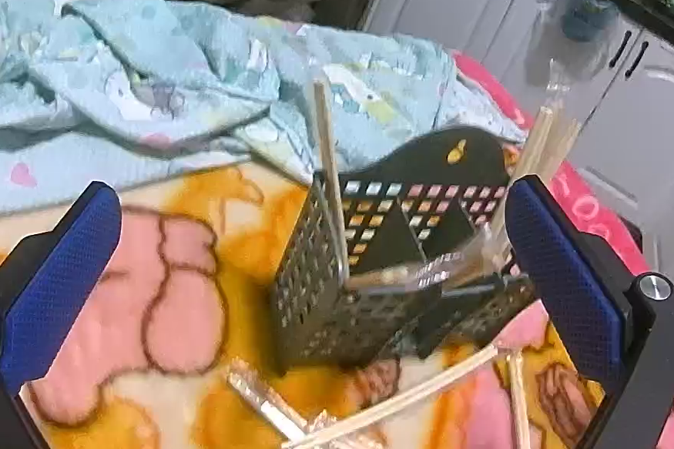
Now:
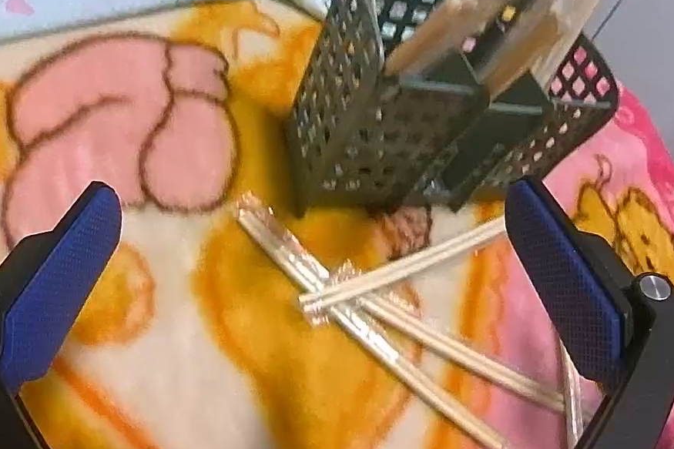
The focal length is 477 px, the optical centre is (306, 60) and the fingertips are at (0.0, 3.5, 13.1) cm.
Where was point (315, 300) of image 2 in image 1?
[295, 446]
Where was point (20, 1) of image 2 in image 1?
[24, 172]
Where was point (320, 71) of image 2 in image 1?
[301, 248]
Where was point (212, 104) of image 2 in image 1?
[202, 276]
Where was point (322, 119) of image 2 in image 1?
[303, 291]
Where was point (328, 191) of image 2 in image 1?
[306, 356]
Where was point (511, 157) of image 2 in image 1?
[466, 322]
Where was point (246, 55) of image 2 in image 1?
[233, 225]
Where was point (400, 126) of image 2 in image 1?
[373, 303]
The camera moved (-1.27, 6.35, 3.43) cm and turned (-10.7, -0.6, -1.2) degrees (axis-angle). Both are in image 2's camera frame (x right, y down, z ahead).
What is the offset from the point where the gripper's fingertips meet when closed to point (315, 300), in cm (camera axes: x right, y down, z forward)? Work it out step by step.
Match in image 1: (295, 446)
Lens distortion: too large to triangulate
Depth by eye: about 21.0 cm
Right of the camera: about 0.4 cm
Down from the camera: about 11.6 cm
From the fingertips = (right, down, depth) - fingertips = (0.4, 11.6, 21.0) - (0.0, 3.5, 13.1) = (0.4, 8.1, 7.9) cm
Would closing now pinch that exact spot? no
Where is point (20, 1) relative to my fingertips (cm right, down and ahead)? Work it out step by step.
Match in image 1: (24, 172)
Lens distortion: too large to triangulate
Depth by eye: about 29.1 cm
Right of the camera: about -20.2 cm
Down from the camera: about -4.1 cm
From the fingertips = (right, down, depth) - fingertips = (-20.2, -4.1, 29.1) - (0.0, 3.5, 13.1) = (-20.2, -7.6, 16.0) cm
Would closing now pinch that exact spot? no
